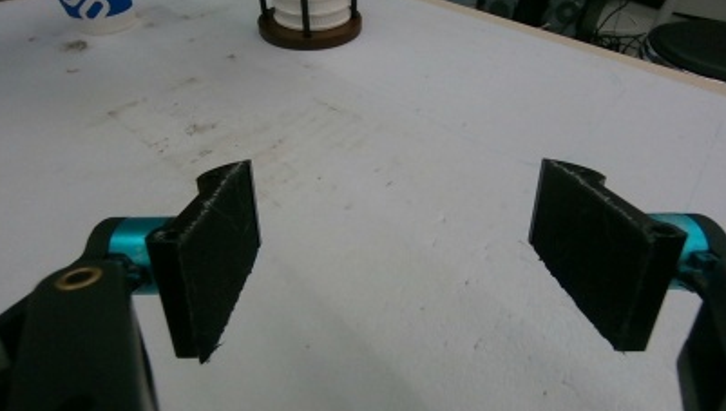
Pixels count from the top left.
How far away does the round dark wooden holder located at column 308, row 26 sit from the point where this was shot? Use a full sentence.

The round dark wooden holder located at column 308, row 26 sits 36.8 cm from the camera.

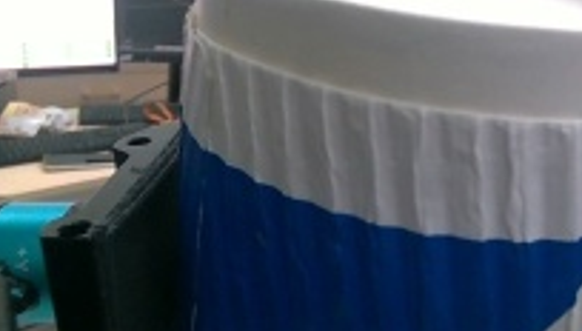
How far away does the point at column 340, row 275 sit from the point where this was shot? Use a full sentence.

The point at column 340, row 275 sits 6.4 cm from the camera.

